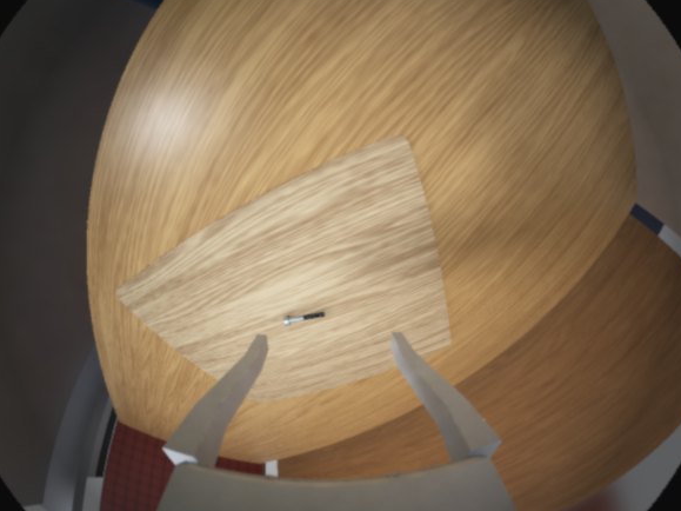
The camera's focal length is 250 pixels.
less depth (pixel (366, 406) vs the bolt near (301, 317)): the bolt near (301, 317)
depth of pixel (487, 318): 320 millimeters
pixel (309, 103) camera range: 149 millimeters
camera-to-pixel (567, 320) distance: 377 millimeters
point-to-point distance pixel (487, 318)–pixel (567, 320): 293 millimeters
